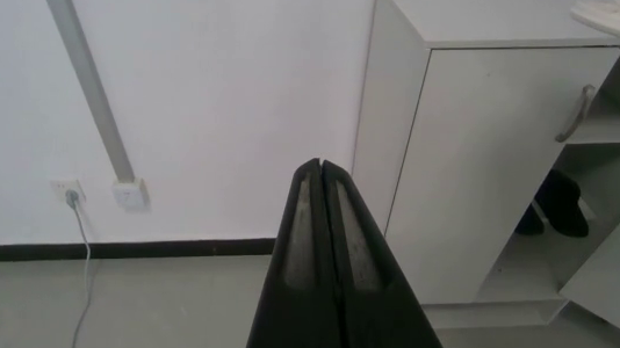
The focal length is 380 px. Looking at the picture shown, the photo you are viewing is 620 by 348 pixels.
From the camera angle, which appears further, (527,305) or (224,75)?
(527,305)

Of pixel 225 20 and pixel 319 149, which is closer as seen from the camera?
pixel 225 20

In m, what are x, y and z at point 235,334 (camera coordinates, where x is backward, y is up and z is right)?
(-1.096, -0.475, -0.223)

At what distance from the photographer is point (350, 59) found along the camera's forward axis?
886 millimetres

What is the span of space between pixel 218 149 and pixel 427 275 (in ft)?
2.031

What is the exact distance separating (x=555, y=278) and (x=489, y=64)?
82.8 cm

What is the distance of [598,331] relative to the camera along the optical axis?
1.176 meters

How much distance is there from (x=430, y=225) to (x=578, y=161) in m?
0.523

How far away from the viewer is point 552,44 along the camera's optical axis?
0.556 m

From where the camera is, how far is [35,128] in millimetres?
920

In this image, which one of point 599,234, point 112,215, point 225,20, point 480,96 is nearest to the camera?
point 480,96

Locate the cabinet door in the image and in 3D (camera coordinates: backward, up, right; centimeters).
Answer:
(489,185), at (-73.3, -2.1, 33.5)

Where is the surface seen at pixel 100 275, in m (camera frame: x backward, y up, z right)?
(-1.205, -0.335, -0.693)

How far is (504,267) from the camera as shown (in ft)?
3.677

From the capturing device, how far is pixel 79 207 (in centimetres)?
110.0

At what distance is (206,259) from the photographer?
126.8 centimetres

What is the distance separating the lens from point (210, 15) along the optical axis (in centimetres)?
79.6

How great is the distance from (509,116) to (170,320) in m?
1.035
